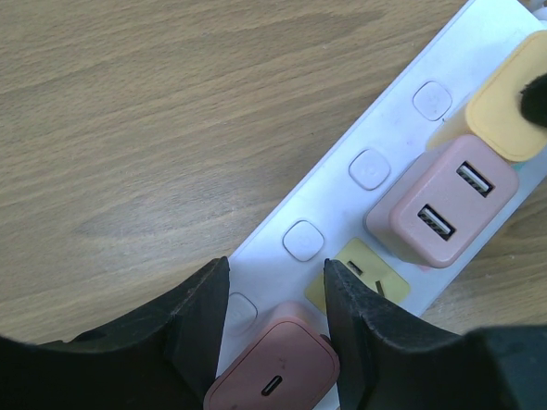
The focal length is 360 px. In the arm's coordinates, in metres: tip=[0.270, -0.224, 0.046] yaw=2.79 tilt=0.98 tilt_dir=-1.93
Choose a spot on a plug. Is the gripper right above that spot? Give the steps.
Plug: pixel (490, 115)
Going straight down, the gripper lands at: (276, 265)
Error right in the picture ~ 0.069 m
Error up in the picture ~ 0.048 m
Picture right, in the arm's axes = (cos(yaw), sin(yaw)) = (cos(2.79), sin(2.79)) = (-0.939, 0.344)
Picture up, in the arm's axes = (-sin(yaw), cos(yaw)) = (-0.344, -0.939)
Move = error right * picture right + error up * picture up = 0.069 * (-0.939, 0.344) + 0.048 * (-0.344, -0.939) = (-0.081, -0.021) m
New position = tip + move = (0.270, -0.224) + (-0.081, -0.021) = (0.189, -0.245) m
Length of the move = sqrt((-0.081)**2 + (-0.021)**2) = 0.084 m
Lined up (within 0.02 m)? 0.084 >= 0.02, so no
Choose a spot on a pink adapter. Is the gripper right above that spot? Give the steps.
Pink adapter: pixel (286, 369)
Going straight down, the gripper lands at: (276, 265)
Error right in the picture ~ 0.005 m
Error up in the picture ~ -0.030 m
Picture right, in the arm's axes = (cos(yaw), sin(yaw)) = (cos(2.79), sin(2.79)) = (-0.939, 0.344)
Picture up, in the arm's axes = (-sin(yaw), cos(yaw)) = (-0.344, -0.939)
Move = error right * picture right + error up * picture up = 0.005 * (-0.939, 0.344) + (-0.030) * (-0.344, -0.939) = (0.006, 0.030) m
New position = tip + move = (0.270, -0.224) + (0.006, 0.030) = (0.276, -0.194) m
Length of the move = sqrt(0.006**2 + 0.030**2) = 0.031 m
Lined up (within 0.02 m)? 0.031 >= 0.02, so no
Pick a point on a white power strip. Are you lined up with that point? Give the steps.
White power strip: pixel (332, 205)
Going straight down, the gripper lands at: (276, 265)
Error right in the picture ~ 0.024 m
Error up in the picture ~ 0.026 m
Picture right, in the arm's axes = (cos(yaw), sin(yaw)) = (cos(2.79), sin(2.79)) = (-0.939, 0.344)
Picture up, in the arm's axes = (-sin(yaw), cos(yaw)) = (-0.344, -0.939)
Move = error right * picture right + error up * picture up = 0.024 * (-0.939, 0.344) + 0.026 * (-0.344, -0.939) = (-0.031, -0.016) m
New position = tip + move = (0.270, -0.224) + (-0.031, -0.016) = (0.239, -0.240) m
Length of the move = sqrt((-0.031)**2 + (-0.016)**2) = 0.035 m
Lined up (within 0.02 m)? 0.035 >= 0.02, so no
